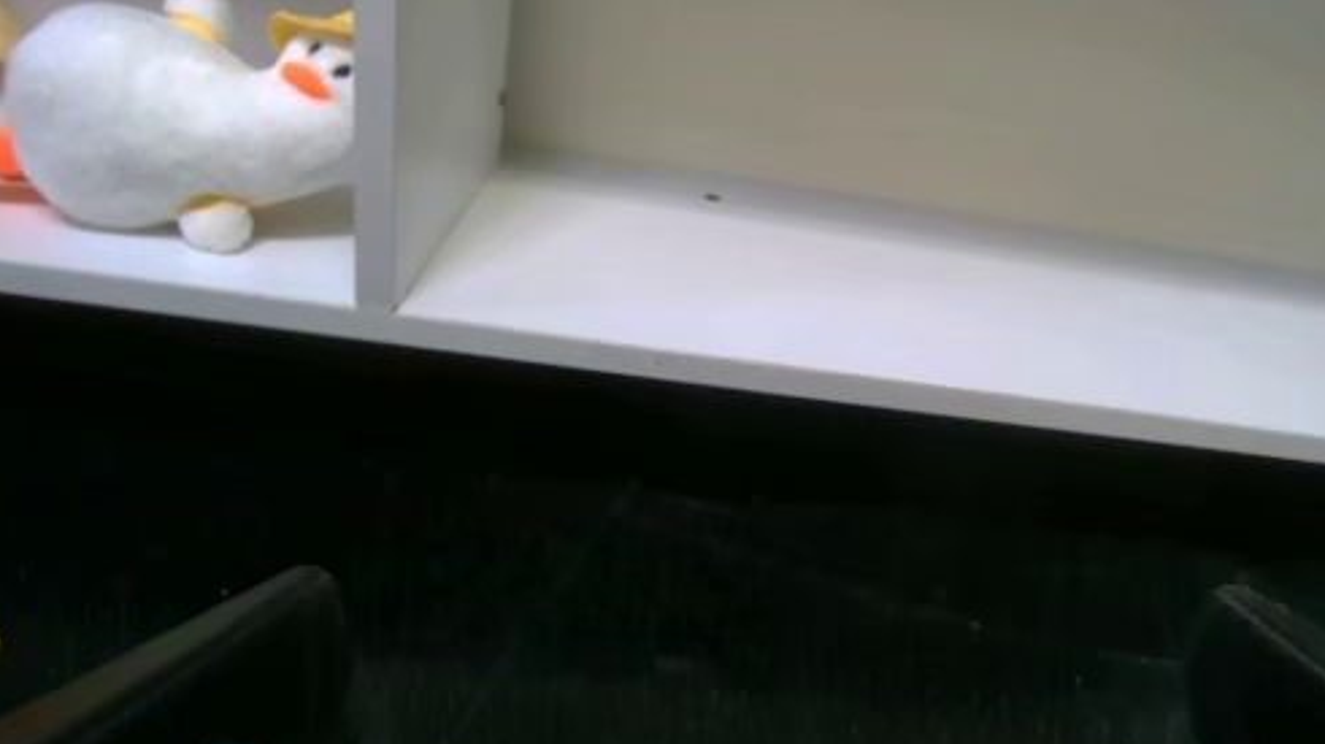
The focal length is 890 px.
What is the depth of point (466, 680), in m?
0.274
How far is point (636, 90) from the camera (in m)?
0.449
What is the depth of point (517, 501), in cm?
34.4
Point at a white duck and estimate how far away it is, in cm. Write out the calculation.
Pixel: (163, 136)
Endpoints: (116, 225), (150, 11)
Size in the image = √((150 - 116)² + (225 - 11)²) = 217 px
Actual size ≈ 7.1 cm
Distance from the camera = focal length × actual size / size in the image = 890 × 7.1 / 217 = 29.1 cm
